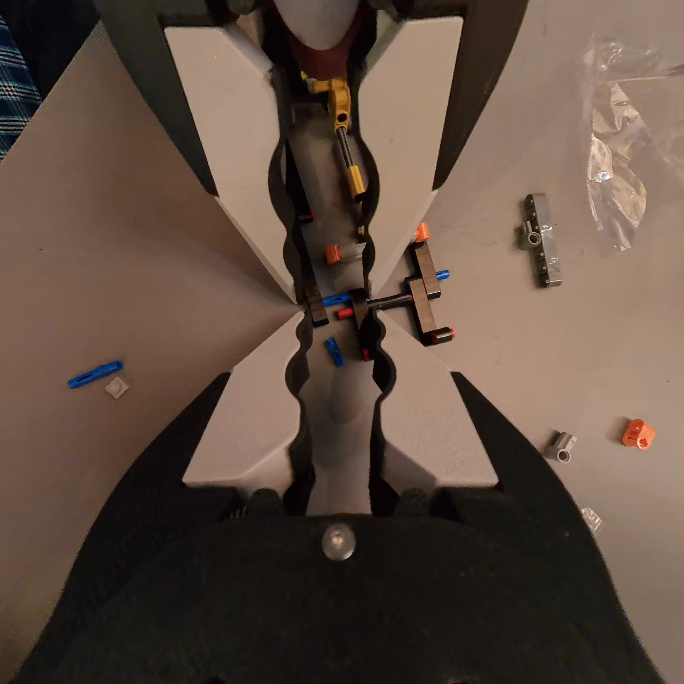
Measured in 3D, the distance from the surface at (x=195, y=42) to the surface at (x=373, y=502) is 18.3cm.
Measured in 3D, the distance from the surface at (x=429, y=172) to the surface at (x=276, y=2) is 6.2cm.
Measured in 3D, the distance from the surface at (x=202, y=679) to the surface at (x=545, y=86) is 28.6cm.
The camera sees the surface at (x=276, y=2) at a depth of 7.9cm.
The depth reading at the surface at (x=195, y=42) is 6.9cm.
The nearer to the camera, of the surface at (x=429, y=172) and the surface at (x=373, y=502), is the surface at (x=429, y=172).
